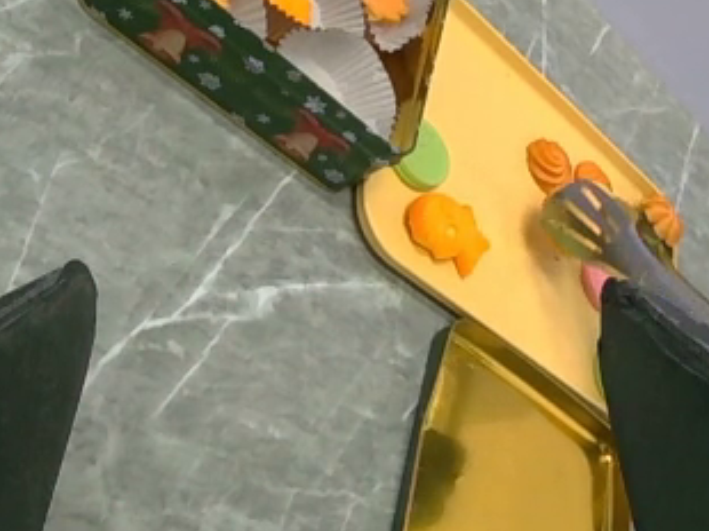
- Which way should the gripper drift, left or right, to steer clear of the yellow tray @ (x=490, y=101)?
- Left
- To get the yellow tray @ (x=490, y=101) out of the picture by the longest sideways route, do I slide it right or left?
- Left
